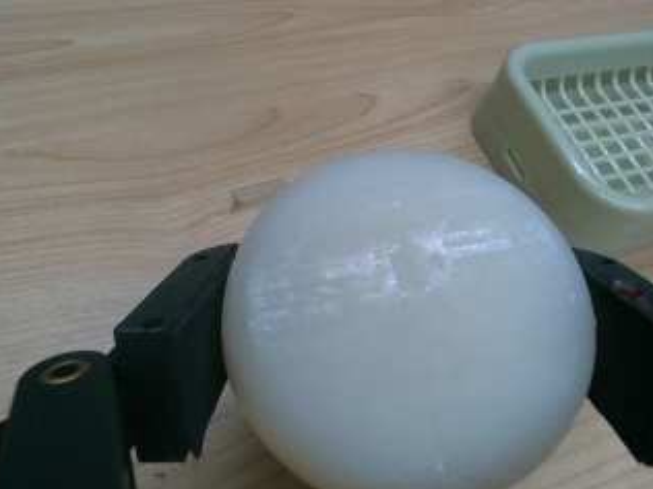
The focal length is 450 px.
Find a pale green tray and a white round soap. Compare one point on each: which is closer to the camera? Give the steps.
Pale green tray: at (633, 122), depth ≈ 19.3 cm
White round soap: at (410, 318), depth ≈ 7.1 cm
Depths: 7.1 < 19.3
Answer: white round soap
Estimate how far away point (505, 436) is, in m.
0.067
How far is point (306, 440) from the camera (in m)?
0.067
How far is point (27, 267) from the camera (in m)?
0.139
